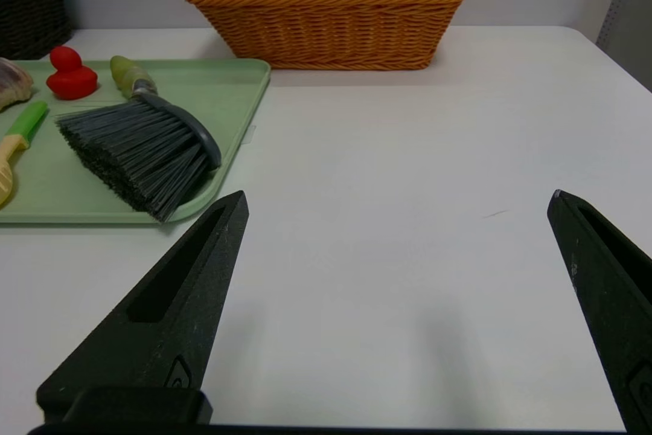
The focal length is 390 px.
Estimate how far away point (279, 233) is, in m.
0.261
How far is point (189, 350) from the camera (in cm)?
7.9
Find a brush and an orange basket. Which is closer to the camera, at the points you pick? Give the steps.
Brush: pixel (139, 151), depth ≈ 24.4 cm
Orange basket: pixel (329, 32), depth ≈ 41.7 cm
Depths: 24.4 < 41.7
Answer: brush
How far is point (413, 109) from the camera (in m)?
0.384
